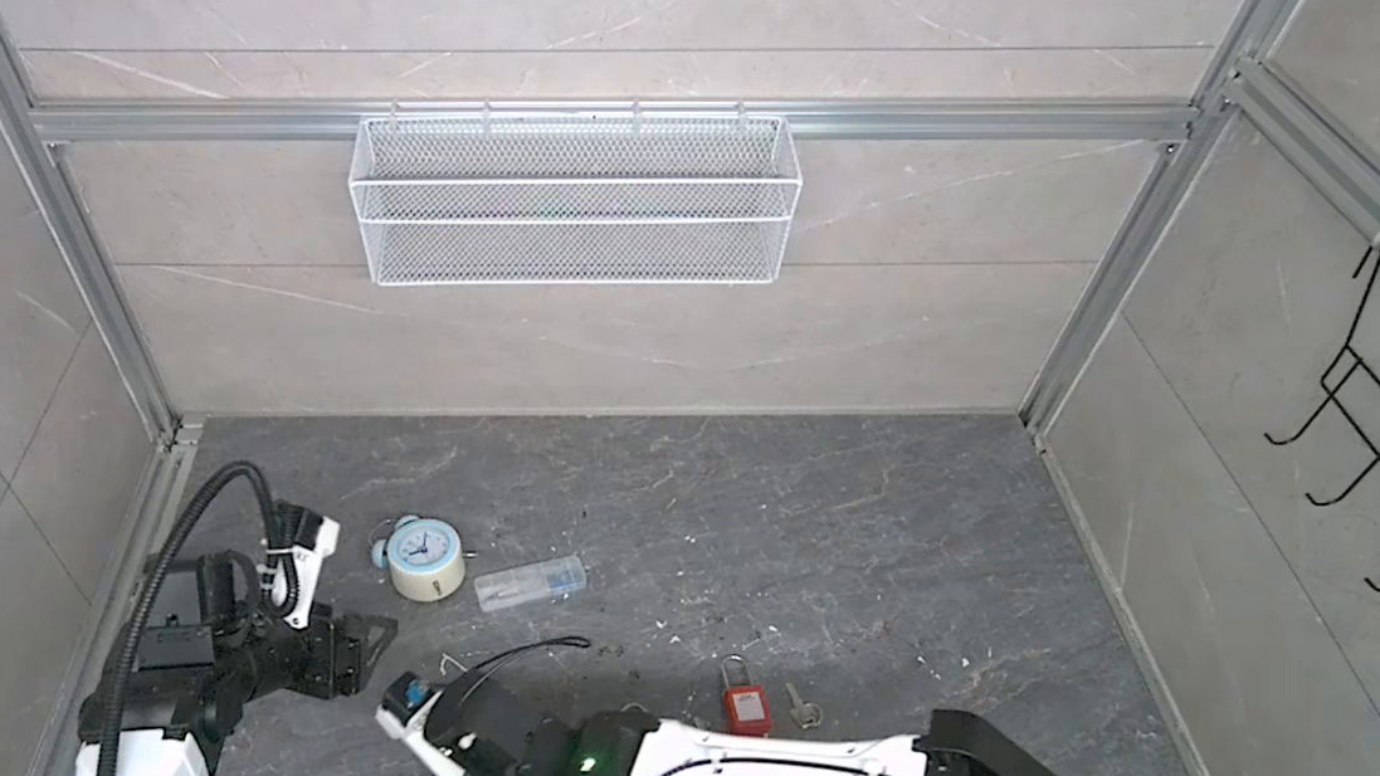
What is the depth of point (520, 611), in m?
1.042
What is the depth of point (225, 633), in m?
0.655
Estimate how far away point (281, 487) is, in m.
1.168
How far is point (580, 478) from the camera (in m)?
1.168
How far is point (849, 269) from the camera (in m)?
1.088
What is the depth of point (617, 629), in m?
1.028
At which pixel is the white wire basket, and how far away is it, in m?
(432, 220), 1.012 m
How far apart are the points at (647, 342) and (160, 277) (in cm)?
60.1
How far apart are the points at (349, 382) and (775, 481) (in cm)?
57.5
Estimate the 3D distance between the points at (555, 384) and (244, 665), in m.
0.676
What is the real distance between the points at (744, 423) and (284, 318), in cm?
61.2
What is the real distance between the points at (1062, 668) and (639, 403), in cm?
60.2
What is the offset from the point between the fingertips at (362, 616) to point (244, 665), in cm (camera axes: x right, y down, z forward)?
-5.2, 1.5, -15.6
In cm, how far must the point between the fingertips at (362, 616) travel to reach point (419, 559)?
22.3
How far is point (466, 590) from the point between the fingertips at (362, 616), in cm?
24.5
